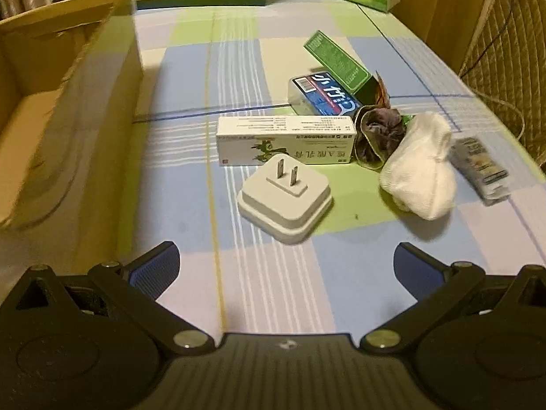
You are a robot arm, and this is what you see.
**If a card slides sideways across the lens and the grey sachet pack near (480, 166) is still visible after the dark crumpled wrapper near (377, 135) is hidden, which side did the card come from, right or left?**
left

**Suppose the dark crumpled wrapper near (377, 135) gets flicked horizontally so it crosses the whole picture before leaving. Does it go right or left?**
left

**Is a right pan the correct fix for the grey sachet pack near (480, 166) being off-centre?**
yes

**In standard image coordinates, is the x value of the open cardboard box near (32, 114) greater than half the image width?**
no

